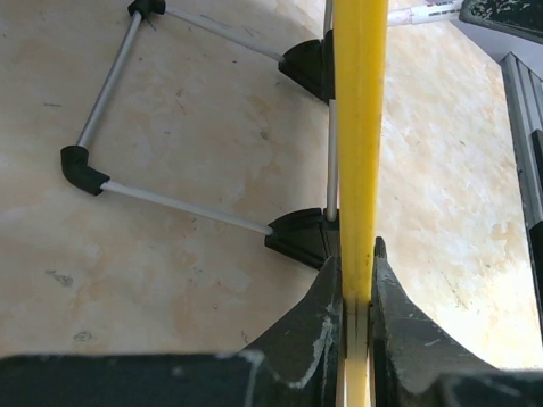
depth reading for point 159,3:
33.7 cm.
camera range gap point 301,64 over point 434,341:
27.8 cm.
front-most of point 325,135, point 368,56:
Point 368,56.
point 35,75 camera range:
26.4 cm.
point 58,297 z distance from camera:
20.9 cm.
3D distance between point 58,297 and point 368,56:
18.1 cm.
